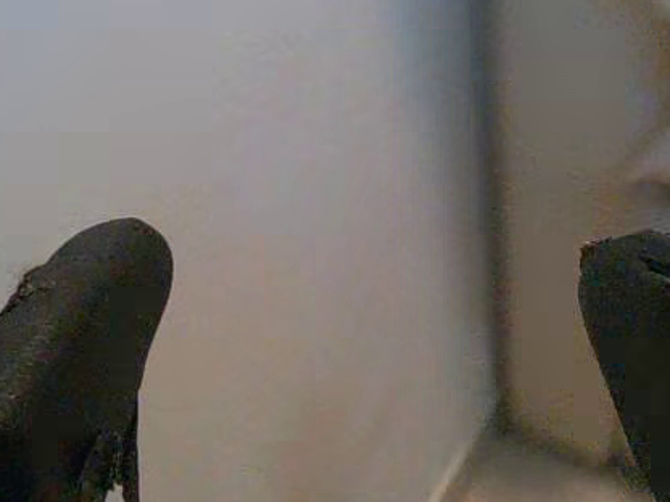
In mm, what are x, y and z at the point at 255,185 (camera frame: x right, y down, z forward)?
(-43, -35, 354)

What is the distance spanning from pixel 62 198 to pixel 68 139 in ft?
0.076

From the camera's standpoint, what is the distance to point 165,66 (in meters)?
0.274

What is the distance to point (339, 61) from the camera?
15.06 inches

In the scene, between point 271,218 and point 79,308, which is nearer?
point 79,308

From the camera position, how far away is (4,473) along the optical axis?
0.061 metres

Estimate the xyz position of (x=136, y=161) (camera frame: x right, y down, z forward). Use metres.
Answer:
(-0.084, -0.038, 0.278)

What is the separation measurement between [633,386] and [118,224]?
0.241ft

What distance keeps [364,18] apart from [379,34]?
20 millimetres

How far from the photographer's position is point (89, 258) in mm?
85

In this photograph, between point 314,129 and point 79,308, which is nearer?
point 79,308

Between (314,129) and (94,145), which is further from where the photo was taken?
(314,129)

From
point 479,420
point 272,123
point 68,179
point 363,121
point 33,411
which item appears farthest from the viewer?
point 479,420

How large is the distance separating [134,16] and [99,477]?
0.716 ft

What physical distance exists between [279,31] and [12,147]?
0.501 feet

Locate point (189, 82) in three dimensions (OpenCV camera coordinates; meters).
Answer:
(-0.065, -0.074, 0.290)

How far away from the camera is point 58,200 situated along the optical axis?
0.251 meters

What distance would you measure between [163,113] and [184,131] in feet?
0.053

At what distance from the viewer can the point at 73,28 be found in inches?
9.15

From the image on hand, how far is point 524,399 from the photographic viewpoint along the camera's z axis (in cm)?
88.2

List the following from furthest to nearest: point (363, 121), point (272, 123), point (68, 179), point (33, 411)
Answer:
point (363, 121), point (272, 123), point (68, 179), point (33, 411)

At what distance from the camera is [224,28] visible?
297 millimetres

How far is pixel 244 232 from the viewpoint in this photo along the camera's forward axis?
1.178 feet
